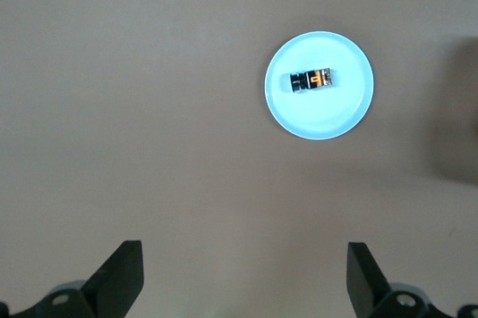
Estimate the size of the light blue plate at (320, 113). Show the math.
Physical size: about 18.7 cm
Edges: (319, 31), (319, 139)
Apparent size = 139 - 31 = 108 px
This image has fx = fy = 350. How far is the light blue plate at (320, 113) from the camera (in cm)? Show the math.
Depth = focal length * physical size / apparent size = 350 * 18.7 / 108 = 60.6 cm
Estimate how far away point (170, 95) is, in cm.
63.2
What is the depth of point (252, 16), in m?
0.60
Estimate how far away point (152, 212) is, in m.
0.67
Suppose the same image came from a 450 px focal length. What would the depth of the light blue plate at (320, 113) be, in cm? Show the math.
Depth = focal length * physical size / apparent size = 450 * 18.7 / 108 = 77.9 cm
